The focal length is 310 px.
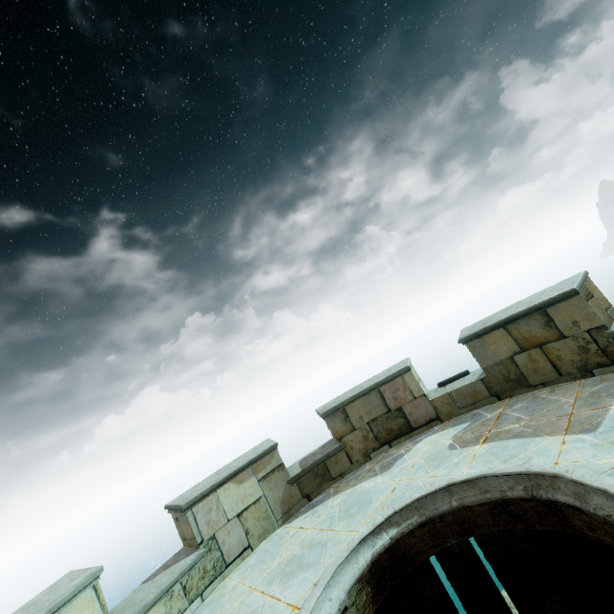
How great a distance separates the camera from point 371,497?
17.3 feet

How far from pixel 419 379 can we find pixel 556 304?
10.6ft

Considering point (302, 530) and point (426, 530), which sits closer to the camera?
point (426, 530)

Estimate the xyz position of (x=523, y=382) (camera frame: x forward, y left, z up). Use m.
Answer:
(5.88, -4.14, -1.44)

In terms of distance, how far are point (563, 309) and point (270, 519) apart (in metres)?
6.64

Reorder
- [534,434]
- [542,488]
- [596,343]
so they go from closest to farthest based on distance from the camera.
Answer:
1. [542,488]
2. [534,434]
3. [596,343]

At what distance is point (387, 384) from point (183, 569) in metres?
5.10

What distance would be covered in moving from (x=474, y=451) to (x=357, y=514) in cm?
212

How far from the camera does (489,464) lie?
4258mm

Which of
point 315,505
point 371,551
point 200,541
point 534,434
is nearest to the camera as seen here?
point 371,551

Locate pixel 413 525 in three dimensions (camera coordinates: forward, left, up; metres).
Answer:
(4.19, -1.45, -2.98)

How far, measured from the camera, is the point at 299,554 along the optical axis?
473 centimetres

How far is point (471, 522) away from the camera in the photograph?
4.08 m

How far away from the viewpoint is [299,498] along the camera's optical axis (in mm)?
6594

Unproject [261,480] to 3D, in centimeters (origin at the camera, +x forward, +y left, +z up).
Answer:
(645, 96, -364)

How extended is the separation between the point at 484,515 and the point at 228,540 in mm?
4397

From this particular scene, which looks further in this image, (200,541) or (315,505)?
(315,505)

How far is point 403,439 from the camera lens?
7043 millimetres

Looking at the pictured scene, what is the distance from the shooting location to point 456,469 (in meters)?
4.62

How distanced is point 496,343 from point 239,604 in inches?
239

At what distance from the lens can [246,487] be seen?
6270 mm

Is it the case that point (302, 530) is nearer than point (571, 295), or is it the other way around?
point (571, 295)

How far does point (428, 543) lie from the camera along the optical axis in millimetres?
4176
